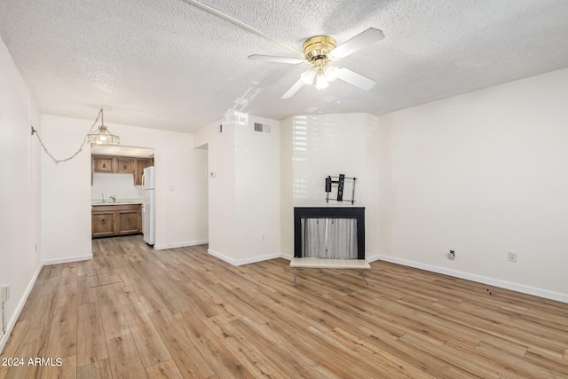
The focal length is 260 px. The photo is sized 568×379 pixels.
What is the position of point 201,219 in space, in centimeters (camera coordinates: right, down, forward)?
(-191, 69, 603)

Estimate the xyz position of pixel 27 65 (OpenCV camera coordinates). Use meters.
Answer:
(-2.56, -1.24, 2.62)

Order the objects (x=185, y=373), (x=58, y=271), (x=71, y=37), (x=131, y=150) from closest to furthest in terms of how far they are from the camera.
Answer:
(x=185, y=373)
(x=71, y=37)
(x=58, y=271)
(x=131, y=150)

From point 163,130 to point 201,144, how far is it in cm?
86

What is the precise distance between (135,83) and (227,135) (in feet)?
5.46

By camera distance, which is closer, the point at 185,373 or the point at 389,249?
the point at 185,373

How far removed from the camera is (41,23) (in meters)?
1.98

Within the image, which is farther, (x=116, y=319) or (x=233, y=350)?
(x=116, y=319)

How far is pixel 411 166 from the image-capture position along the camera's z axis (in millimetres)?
4180

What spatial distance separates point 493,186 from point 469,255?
97cm

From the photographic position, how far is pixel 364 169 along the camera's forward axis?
439 cm

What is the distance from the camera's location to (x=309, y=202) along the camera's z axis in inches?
179

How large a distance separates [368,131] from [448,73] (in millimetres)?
1632

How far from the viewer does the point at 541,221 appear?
299 cm

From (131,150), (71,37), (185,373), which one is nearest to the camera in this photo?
(185,373)

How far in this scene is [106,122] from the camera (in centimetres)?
486

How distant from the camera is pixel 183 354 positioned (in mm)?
1969

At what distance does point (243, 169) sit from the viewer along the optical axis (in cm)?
443

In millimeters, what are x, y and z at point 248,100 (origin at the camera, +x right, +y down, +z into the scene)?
(-515, -1271, 3752)

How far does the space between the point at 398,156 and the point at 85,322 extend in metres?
4.58

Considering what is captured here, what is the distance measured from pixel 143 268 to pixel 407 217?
4302 millimetres

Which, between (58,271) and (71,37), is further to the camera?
(58,271)

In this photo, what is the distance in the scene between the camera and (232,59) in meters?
2.52
